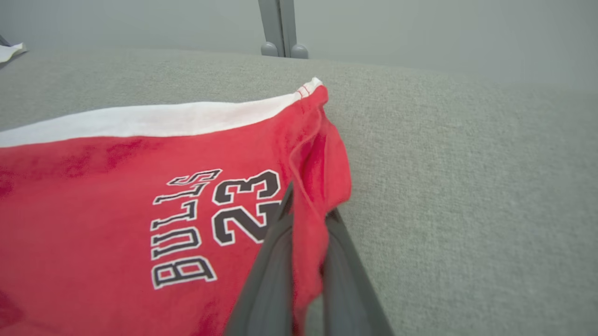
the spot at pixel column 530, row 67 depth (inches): 17.4
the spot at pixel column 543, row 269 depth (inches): 4.5
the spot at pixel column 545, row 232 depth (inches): 5.0
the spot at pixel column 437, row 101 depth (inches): 7.9
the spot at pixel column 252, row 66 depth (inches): 9.9
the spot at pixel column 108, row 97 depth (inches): 8.7
